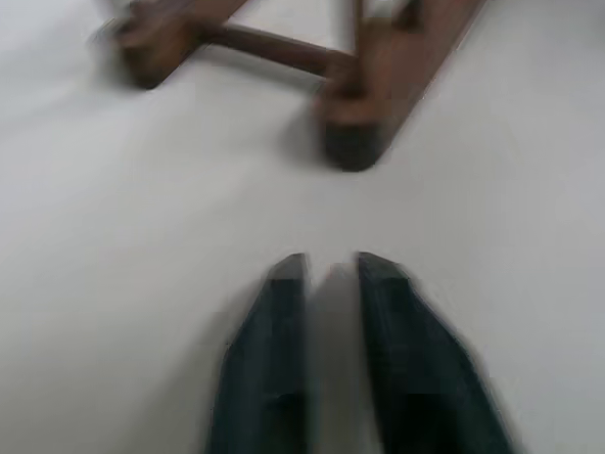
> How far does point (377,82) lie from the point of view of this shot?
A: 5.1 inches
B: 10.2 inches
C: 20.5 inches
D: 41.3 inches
A
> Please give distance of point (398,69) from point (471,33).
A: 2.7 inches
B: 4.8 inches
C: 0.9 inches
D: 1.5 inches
A
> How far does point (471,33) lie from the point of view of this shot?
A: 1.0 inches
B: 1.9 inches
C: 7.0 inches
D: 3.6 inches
C
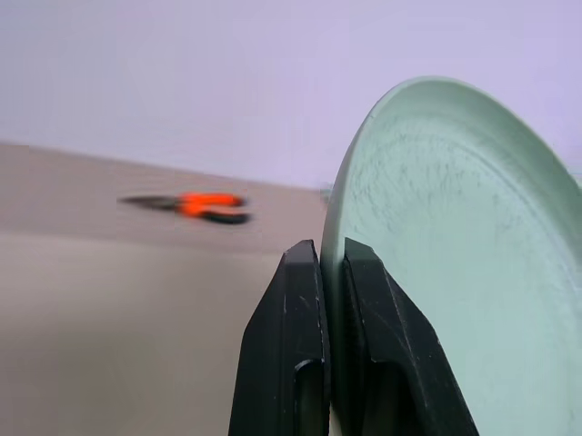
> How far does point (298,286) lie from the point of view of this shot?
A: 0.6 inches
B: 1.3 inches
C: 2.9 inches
C
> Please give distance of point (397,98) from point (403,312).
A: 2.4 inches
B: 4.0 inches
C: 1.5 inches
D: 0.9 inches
B
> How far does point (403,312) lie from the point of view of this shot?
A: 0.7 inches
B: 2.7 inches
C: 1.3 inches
B
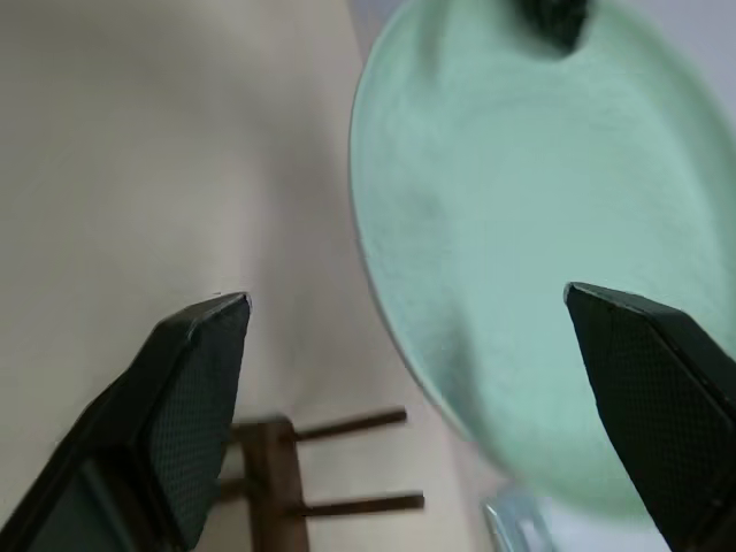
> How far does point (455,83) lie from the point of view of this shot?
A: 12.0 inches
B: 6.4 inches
B
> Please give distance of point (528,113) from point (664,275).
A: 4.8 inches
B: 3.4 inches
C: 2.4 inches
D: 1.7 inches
B
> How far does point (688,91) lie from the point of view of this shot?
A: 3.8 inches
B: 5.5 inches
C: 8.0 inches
C
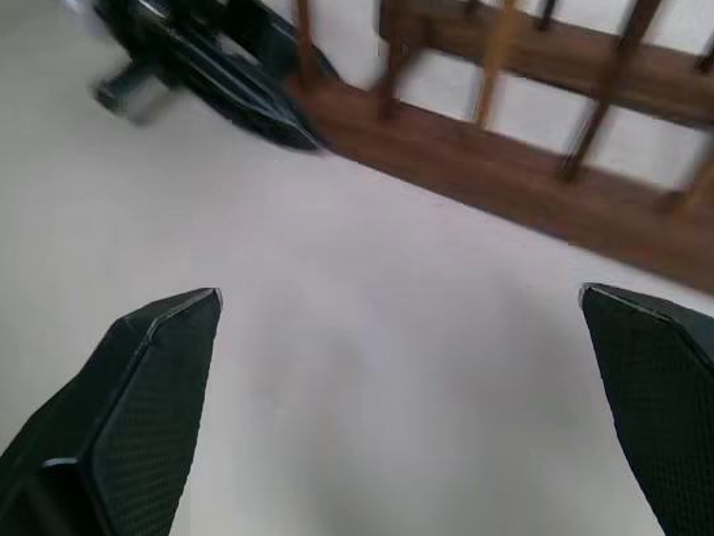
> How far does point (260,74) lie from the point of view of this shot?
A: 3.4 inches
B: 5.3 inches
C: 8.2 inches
C
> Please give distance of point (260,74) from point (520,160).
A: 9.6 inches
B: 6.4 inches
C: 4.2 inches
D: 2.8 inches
C
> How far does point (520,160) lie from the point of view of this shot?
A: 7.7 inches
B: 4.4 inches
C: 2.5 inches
A
